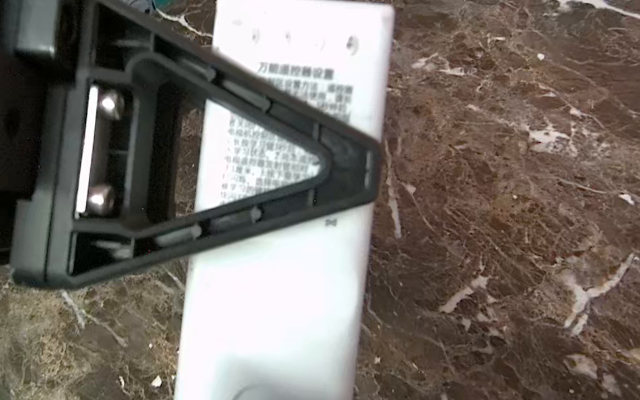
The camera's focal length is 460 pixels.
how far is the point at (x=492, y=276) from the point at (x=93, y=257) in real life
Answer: Best guess: 293 mm.
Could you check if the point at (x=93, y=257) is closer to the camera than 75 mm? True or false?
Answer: False
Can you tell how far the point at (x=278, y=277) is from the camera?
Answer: Somewhere near 123 mm.
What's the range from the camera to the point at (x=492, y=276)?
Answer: I'd estimate 341 mm.
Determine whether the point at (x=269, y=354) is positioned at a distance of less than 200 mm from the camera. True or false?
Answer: True
